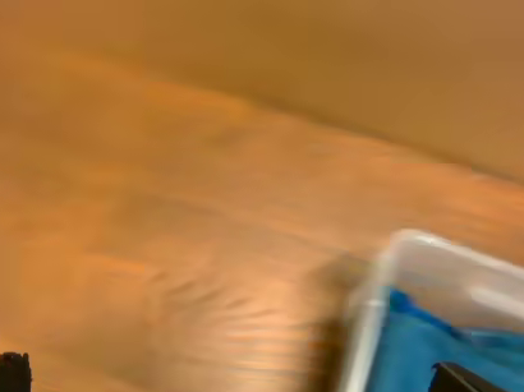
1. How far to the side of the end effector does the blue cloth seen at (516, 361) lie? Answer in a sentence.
Lining my fingers up with the blue cloth seen at (516, 361) takes a sideways move of 25 centimetres to the right.
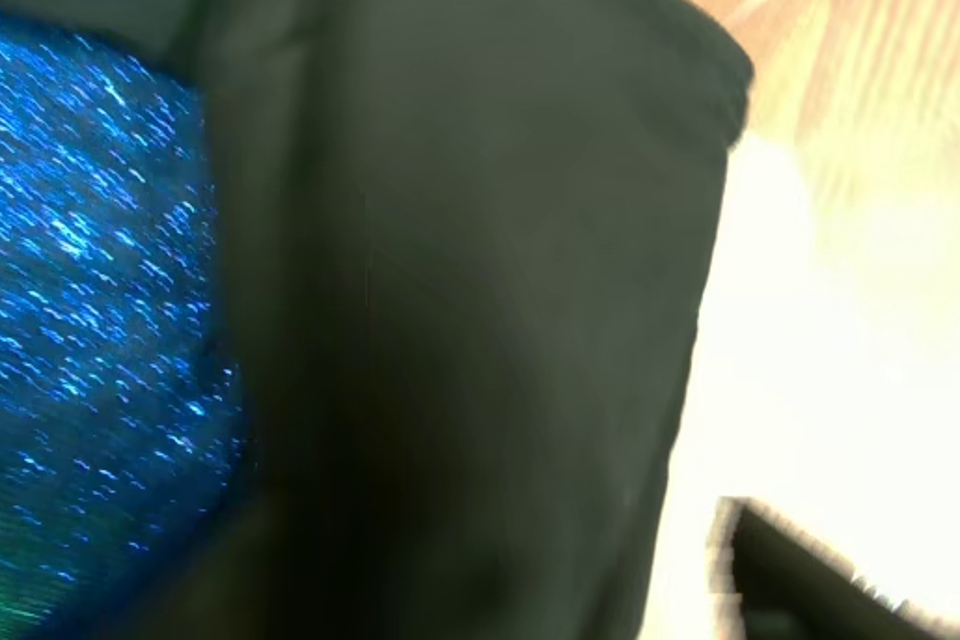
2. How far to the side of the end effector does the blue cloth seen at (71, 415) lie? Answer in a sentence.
Lining my fingers up with the blue cloth seen at (71, 415) takes a sideways move of 10 centimetres to the left.
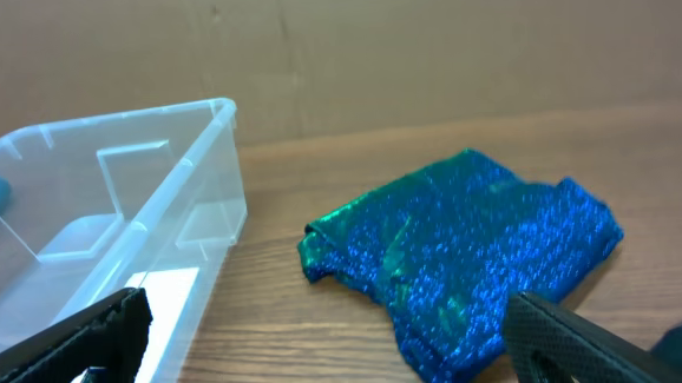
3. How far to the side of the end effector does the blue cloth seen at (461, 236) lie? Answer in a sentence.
Lining my fingers up with the blue cloth seen at (461, 236) takes a sideways move of 11 centimetres to the right.
